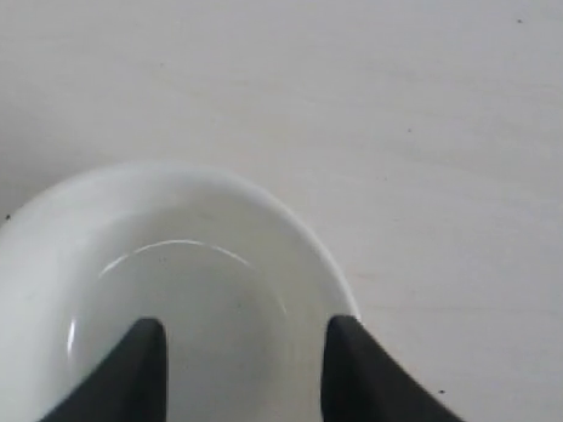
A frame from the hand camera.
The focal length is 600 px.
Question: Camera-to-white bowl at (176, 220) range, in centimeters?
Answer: About 20.1 centimeters.

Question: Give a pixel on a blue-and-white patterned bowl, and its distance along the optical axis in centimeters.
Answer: Not visible.

